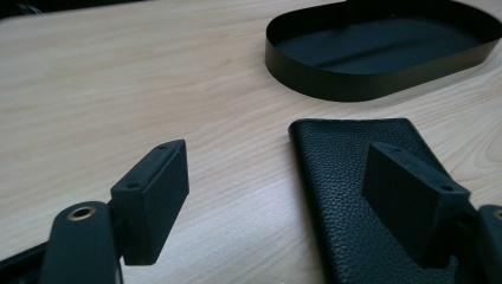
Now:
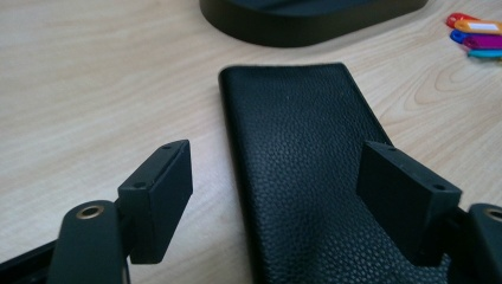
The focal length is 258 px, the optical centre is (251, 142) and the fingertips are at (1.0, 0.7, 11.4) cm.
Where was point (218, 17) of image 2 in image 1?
[283, 73]
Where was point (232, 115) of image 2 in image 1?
[303, 162]
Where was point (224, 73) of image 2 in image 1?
[294, 126]
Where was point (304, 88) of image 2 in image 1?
[372, 141]
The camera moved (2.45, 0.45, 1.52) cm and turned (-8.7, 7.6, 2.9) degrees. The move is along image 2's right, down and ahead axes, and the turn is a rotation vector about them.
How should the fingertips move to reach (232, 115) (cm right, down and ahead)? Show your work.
In image 1: (303, 162)
Lens distortion: small
Corrected for the turn = (303, 162) rotated by (8.7, -7.6, -2.9) degrees = (268, 121)
Disparity in x = 268 - 232 = 36 px
Pixels from centre = 268 - 251 = 17 px
Depth = (focal length × move right - pixels from centre × move ahead) / disparity = (258 × 2.45 - 17 × 1.52) / 36 = (632.1 - 25.84) / 36 = 606.26 / 36 = 16.8 cm
Right of the camera = (x - centre x) × depth / focal length = (232 - 251) × 16.8 / 258 = -1.2 cm
Down from the camera = (y - centre y) × depth / focal length = (115 - 142) × 16.8 / 258 = -1.8 cm
From the fingertips = (right, down, depth) - fingertips = (-1.2, -1.8, 16.8) - (1.0, 0.7, 11.4) = (-2.2, -2.5, 5.4) cm
Is that point where the fingertips would close? no
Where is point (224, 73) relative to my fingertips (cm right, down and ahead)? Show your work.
In image 1: (294, 126)
Lens distortion: small
Corrected for the turn = (294, 126) rotated by (8.7, -7.6, -2.9) degrees = (258, 85)
Disparity in x = 258 - 224 = 34 px
Pixels from centre = 258 - 251 = 7 px
Depth = (focal length × move right - pixels from centre × move ahead) / disparity = (258 × 2.45 - 7 × 1.52) / 34 = (632.1 - 10.64) / 34 = 621.46 / 34 = 18.3 cm
Right of the camera = (x - centre x) × depth / focal length = (224 - 251) × 18.3 / 258 = -1.9 cm
Down from the camera = (y - centre y) × depth / focal length = (73 - 142) × 18.3 / 258 = -4.9 cm
From the fingertips = (right, down, depth) - fingertips = (-1.9, -4.9, 18.3) - (1.0, 0.7, 11.4) = (-2.9, -5.6, 6.9) cm
Is that point where the fingertips would close? no
